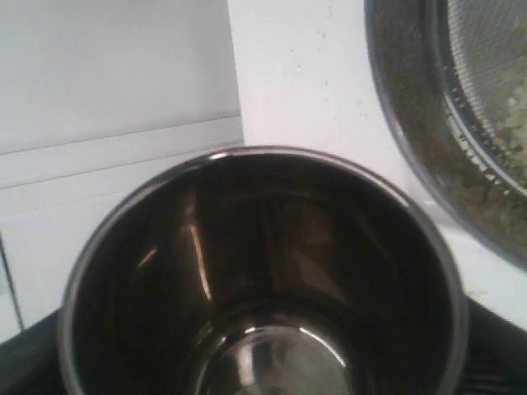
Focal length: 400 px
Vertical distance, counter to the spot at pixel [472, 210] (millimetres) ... 43
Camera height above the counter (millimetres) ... 198
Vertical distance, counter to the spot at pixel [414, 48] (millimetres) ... 33
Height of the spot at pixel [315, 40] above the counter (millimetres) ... 0
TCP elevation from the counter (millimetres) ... 156
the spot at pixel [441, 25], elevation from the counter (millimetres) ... 19
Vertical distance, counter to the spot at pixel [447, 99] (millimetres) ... 20
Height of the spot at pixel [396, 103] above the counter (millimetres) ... 51
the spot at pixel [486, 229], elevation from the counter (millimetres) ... 44
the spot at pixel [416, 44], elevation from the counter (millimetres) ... 31
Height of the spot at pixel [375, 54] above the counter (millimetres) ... 57
